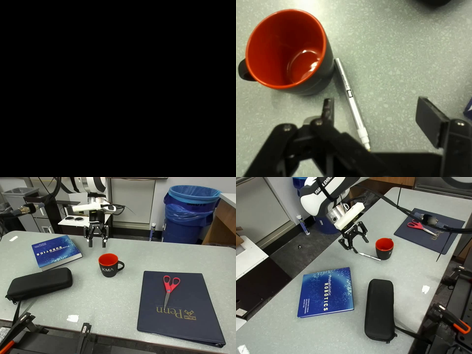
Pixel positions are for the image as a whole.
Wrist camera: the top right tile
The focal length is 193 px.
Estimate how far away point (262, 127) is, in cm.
26.9
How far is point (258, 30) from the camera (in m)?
0.21
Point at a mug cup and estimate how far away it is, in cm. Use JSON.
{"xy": [287, 39], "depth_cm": 24.5}
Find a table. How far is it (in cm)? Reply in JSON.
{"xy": [393, 66], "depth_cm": 25.7}
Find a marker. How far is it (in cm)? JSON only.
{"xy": [354, 108], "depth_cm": 24.5}
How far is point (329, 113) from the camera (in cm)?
13.4
